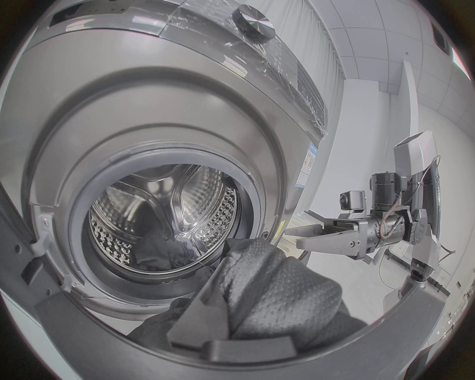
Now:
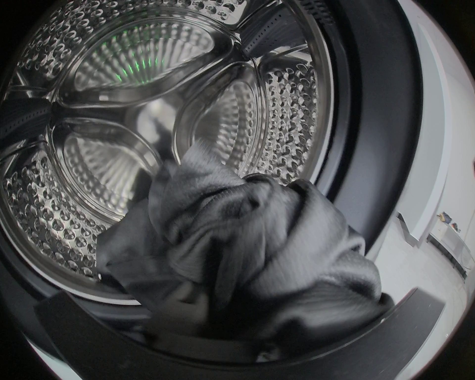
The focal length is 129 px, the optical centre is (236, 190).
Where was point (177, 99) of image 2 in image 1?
[173, 175]
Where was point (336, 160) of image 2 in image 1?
[234, 226]
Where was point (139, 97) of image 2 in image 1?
[151, 172]
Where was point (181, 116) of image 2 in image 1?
[175, 184]
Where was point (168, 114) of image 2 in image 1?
[168, 183]
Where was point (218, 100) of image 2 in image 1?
[196, 171]
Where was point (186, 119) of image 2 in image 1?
[177, 185]
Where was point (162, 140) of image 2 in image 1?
[164, 196]
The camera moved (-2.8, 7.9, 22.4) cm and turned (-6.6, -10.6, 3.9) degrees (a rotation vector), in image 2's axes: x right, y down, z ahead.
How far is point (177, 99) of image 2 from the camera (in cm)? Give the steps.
Same point in image 1: (173, 175)
Lens distortion: too large to triangulate
Estimated depth ≈ 18.8 cm
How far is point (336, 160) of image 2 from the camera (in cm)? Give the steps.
Same point in image 1: (234, 226)
Lens distortion: too large to triangulate
Estimated depth ≈ 9.3 cm
